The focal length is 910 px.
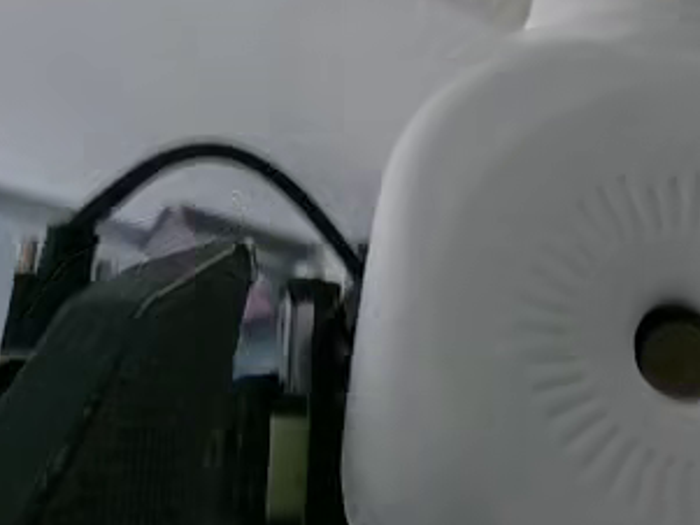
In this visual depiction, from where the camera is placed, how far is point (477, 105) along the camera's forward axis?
0.083m

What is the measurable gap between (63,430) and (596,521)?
0.138 ft

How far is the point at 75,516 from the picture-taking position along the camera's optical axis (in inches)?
2.61

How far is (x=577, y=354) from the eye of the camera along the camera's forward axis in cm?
7.8

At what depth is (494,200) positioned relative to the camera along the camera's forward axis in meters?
0.080

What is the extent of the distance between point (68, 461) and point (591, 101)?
5.1 cm

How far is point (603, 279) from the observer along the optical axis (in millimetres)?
80

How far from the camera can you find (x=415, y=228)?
0.081m

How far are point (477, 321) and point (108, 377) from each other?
0.030 m

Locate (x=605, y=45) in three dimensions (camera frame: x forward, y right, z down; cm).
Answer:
(8.2, 2.4, -2.0)

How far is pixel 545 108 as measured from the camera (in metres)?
0.081

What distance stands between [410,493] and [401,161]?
0.098 ft

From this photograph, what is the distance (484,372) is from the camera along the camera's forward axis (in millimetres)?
78

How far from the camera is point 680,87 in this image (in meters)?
0.081

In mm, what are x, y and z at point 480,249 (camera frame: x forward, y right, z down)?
(80, 12, -1)

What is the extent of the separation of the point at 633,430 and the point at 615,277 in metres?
0.013

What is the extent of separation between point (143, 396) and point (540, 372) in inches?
1.27

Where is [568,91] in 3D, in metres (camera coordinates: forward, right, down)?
(0.081, 0.020, -0.016)
